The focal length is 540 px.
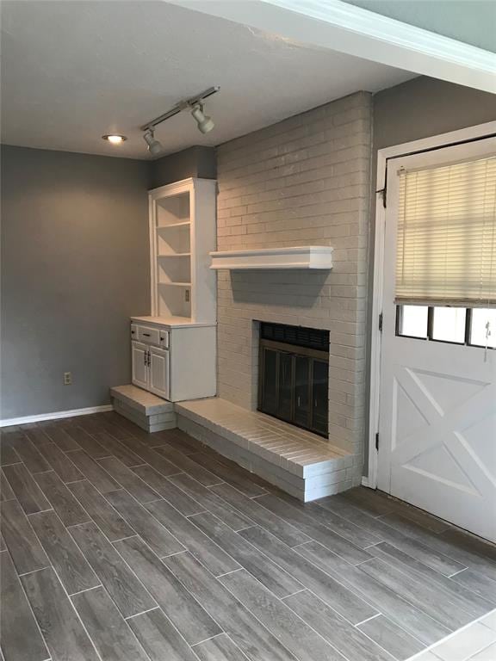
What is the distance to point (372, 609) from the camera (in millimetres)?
2279

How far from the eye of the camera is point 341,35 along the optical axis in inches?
57.0

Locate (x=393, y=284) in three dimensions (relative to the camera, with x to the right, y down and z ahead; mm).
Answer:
(869, -274, 3225)

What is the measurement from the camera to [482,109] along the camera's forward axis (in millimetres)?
2674

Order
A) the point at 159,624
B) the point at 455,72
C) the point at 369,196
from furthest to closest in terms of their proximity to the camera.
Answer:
1. the point at 369,196
2. the point at 159,624
3. the point at 455,72

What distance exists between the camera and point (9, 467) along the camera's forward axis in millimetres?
3875

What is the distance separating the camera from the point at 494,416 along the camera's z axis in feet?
8.95

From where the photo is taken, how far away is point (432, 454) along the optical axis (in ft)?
10.1

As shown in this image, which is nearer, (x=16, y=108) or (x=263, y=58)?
(x=263, y=58)

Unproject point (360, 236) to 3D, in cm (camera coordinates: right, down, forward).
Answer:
(70, -58, 336)

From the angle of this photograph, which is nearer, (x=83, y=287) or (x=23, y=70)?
(x=23, y=70)

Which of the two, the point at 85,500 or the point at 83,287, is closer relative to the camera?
the point at 85,500

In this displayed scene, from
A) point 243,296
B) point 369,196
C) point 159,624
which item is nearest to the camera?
point 159,624

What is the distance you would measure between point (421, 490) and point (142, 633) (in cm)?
177

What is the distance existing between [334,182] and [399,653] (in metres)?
2.62

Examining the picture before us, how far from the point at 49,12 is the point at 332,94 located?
5.59 ft

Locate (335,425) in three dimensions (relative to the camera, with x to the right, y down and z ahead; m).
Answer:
(0.58, 0.64, 3.62)

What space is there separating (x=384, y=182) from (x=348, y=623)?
2.35m

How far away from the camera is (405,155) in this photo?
10.2 ft

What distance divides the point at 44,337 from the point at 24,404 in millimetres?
629

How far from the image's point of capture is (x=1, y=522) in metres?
3.07

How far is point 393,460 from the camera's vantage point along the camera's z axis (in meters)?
3.31

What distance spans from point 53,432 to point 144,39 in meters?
3.35
